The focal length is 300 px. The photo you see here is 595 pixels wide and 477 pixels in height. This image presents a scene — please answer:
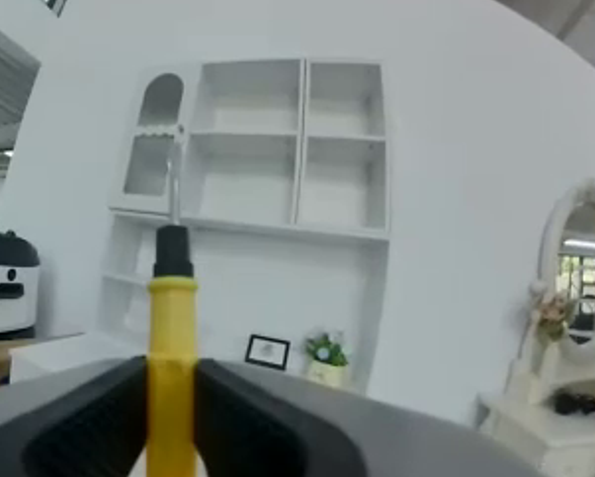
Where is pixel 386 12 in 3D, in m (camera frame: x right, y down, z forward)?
(0.521, -1.068, 1.318)

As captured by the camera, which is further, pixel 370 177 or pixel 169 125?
pixel 370 177

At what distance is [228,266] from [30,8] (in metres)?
2.25

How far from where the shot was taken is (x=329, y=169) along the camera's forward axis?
122.4 centimetres

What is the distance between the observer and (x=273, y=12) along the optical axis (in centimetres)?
131.3

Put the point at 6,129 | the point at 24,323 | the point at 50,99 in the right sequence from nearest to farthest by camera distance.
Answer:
the point at 24,323, the point at 50,99, the point at 6,129

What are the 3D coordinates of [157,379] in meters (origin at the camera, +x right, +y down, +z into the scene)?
(-0.047, 0.052, 0.095)

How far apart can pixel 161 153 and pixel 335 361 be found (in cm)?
92.3

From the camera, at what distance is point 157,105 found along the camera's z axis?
99.6cm

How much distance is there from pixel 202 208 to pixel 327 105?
2.296ft

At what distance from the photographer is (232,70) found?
107.7 cm

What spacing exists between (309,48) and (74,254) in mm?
1524

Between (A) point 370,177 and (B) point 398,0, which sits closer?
(A) point 370,177

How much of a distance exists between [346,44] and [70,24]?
189.9cm

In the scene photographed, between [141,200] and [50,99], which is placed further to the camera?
[50,99]

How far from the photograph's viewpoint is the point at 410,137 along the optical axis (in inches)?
48.20

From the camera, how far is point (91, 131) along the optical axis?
1.24 meters

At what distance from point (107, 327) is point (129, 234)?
0.40 meters

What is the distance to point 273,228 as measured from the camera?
0.98 meters

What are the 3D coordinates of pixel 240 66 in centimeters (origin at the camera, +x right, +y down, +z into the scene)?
(-18.5, -67.4, 105.6)

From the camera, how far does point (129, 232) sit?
108.0 cm

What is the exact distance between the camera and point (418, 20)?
4.310 ft

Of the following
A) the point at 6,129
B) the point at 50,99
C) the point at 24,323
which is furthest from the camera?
the point at 6,129
